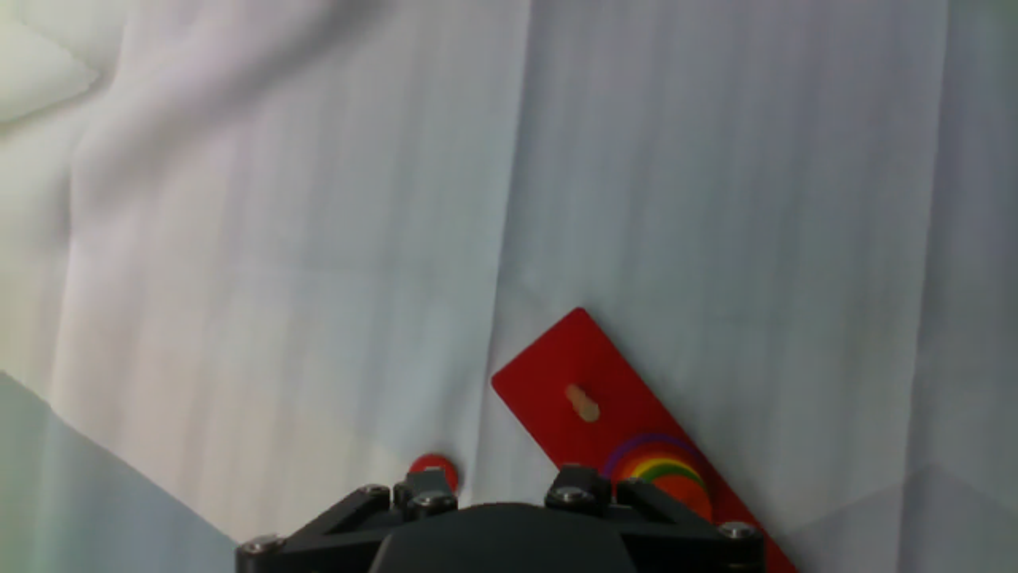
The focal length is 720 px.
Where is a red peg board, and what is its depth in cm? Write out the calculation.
Location: (575, 357)
Edges: (547, 452), (638, 377)
Span in pixels = sqrt((638 - 547)**2 + (452 - 377)**2) = 118 px
Actual span ~ 6.6 cm
Depth = focal length * actual span / span in pixels = 720 * 6.6 / 118 = 40.3 cm
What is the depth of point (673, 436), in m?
0.403
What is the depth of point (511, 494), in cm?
40.9
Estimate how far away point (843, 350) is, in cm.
41.9
